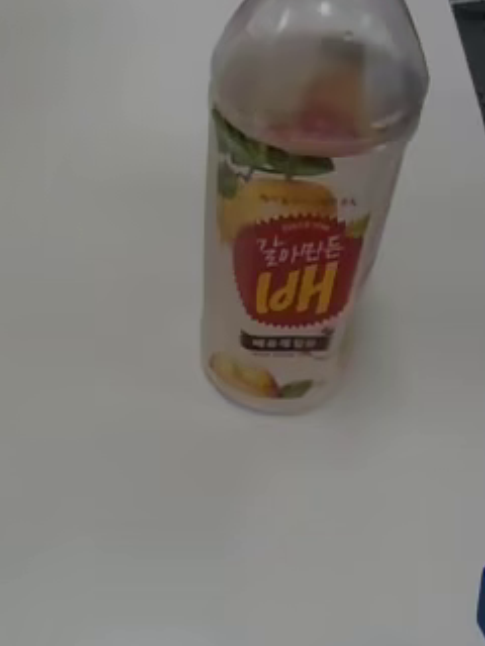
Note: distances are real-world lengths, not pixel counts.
Length of the straight line joining the spot at (x=386, y=495) and the spot at (x=178, y=317)? Tell me briefly. Answer: It's about 12.7 centimeters.
Quick check: how far is the spot at (x=451, y=566) from the spot at (x=29, y=610)? Tell me briefly. Answer: Around 16.3 centimeters, point to point.
Need the closer of the spot at (x=31, y=61) and the spot at (x=386, y=495) to the camera. Tell me briefly. Answer: I'd say the spot at (x=386, y=495).
What is the distance between the camera and the spot at (x=483, y=495)? Tell me briefly. Answer: It's 33.0 centimeters away.
Tell me the distance between the camera and the spot at (x=451, y=566). Tell me briefly. Answer: Approximately 30.9 centimeters.
